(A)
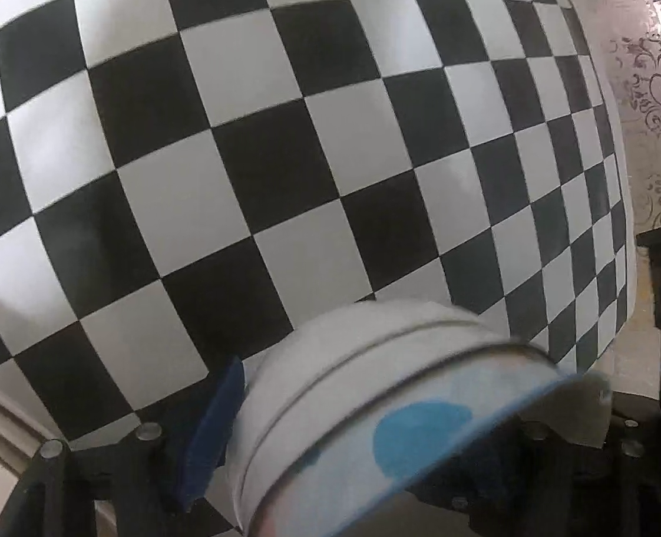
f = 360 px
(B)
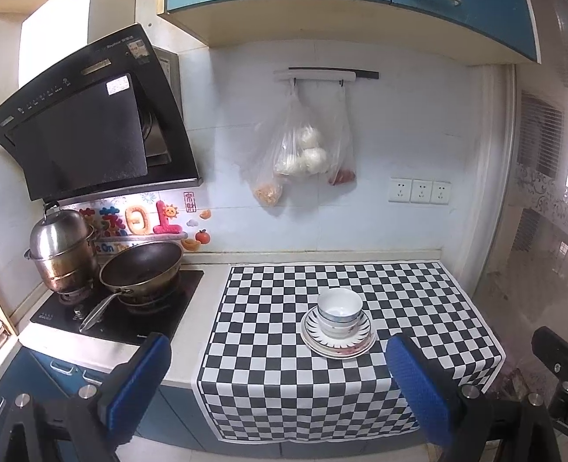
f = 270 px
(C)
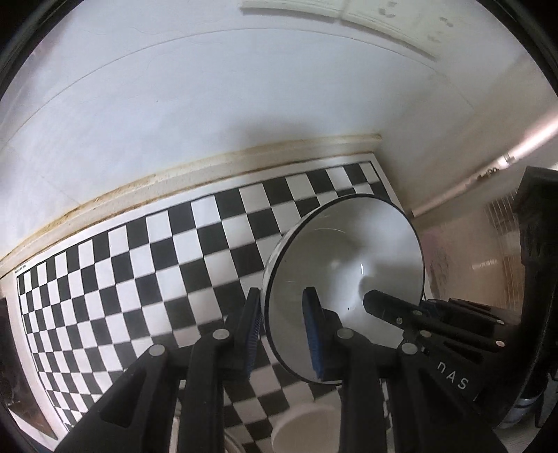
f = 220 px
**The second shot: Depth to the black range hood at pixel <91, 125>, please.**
Around 0.652 metres

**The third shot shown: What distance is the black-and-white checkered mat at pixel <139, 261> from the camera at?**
Around 0.264 metres

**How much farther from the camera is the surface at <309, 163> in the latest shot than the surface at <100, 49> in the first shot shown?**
0.251 metres

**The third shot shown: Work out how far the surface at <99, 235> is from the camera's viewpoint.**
Around 0.253 metres

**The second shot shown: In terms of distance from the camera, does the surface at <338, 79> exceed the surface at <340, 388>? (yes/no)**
Yes

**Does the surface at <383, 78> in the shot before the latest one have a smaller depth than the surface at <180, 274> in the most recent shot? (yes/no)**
No

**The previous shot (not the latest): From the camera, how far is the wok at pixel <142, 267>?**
Around 0.945 metres

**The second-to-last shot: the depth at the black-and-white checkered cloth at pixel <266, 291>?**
Around 0.915 metres

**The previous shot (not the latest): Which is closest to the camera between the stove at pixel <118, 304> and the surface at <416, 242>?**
The stove at pixel <118, 304>

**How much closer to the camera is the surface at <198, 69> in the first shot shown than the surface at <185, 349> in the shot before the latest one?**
0.560 metres

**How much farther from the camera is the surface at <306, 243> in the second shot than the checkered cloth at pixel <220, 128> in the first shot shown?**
0.975 metres

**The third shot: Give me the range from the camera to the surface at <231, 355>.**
Around 0.070 metres

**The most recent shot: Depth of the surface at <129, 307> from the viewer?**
Around 0.245 metres

